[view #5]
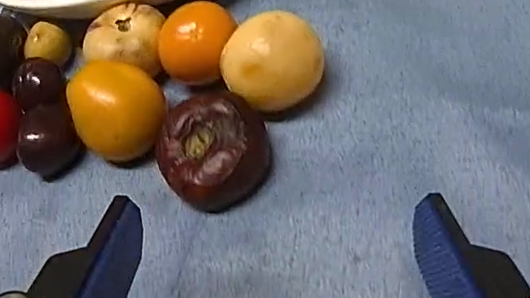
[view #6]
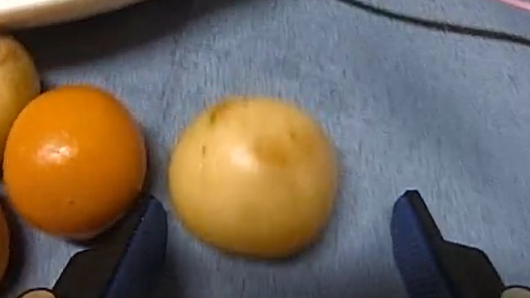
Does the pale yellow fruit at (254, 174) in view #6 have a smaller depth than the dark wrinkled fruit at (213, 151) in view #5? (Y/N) Y.
